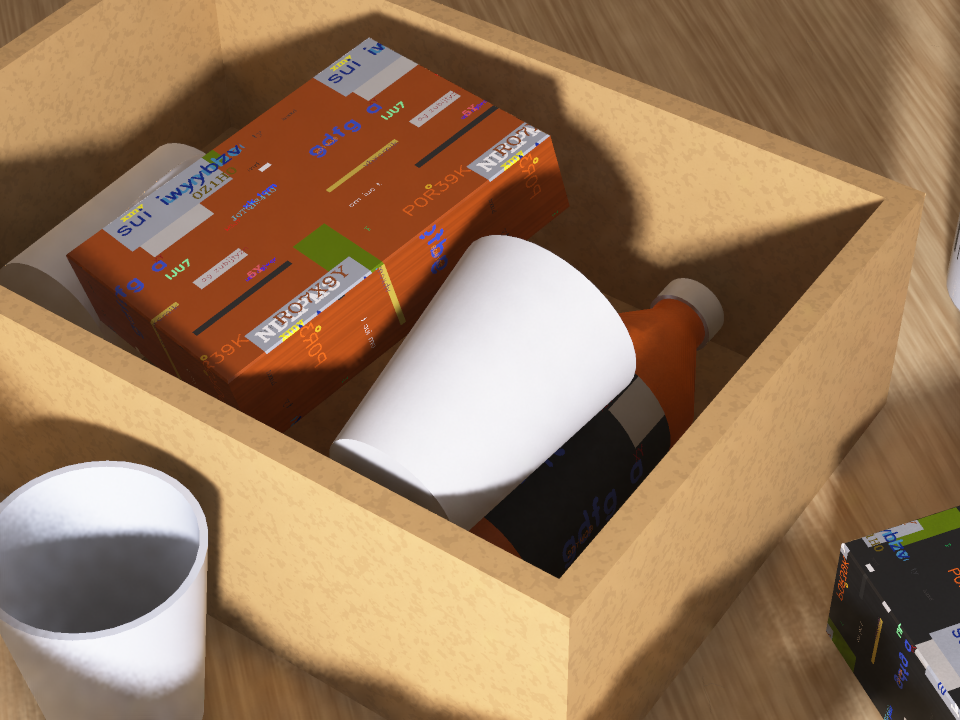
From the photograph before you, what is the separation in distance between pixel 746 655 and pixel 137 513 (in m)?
0.243

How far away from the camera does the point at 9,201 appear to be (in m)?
0.887

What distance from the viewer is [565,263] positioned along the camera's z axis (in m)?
0.706

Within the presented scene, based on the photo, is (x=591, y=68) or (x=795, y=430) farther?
(x=591, y=68)

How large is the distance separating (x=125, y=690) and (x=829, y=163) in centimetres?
34.9

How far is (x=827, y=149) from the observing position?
0.993 meters

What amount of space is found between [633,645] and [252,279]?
0.674 feet

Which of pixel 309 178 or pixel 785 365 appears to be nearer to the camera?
pixel 785 365

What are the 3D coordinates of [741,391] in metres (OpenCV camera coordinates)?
(0.094, 0.011, 0.701)

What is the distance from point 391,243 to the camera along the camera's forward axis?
0.754 metres

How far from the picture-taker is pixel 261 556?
72.7 centimetres

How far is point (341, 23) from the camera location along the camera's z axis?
0.909 metres

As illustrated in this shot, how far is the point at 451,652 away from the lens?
0.686 meters

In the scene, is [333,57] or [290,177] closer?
[290,177]

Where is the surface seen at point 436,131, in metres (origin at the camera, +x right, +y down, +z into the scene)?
(-0.018, -0.093, 0.795)

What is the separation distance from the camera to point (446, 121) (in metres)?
0.798

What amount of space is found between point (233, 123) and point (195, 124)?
2.9 centimetres

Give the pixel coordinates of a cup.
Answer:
(489, 381)
